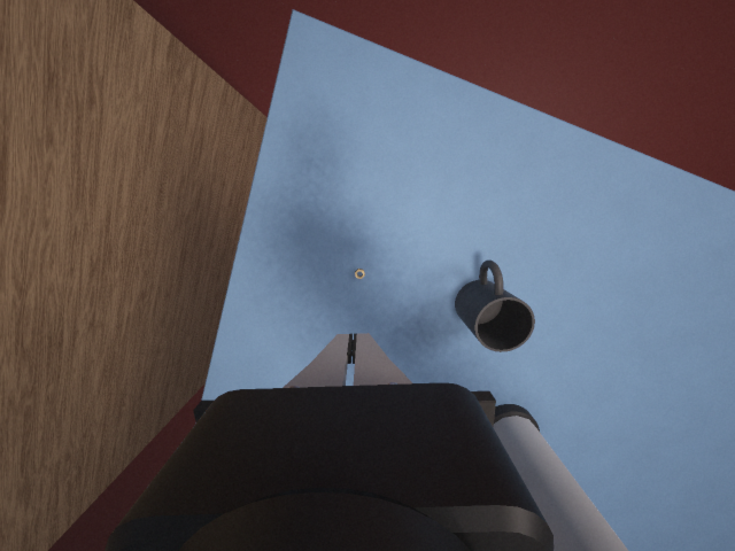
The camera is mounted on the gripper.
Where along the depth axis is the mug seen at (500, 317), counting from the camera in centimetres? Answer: roughly 38.1 cm
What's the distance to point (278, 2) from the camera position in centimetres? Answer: roughly 102.6 cm
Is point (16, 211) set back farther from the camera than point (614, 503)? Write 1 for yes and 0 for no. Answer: 0
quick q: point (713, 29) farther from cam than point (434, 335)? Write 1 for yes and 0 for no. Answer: 1
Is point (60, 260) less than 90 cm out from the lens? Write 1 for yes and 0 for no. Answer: 1
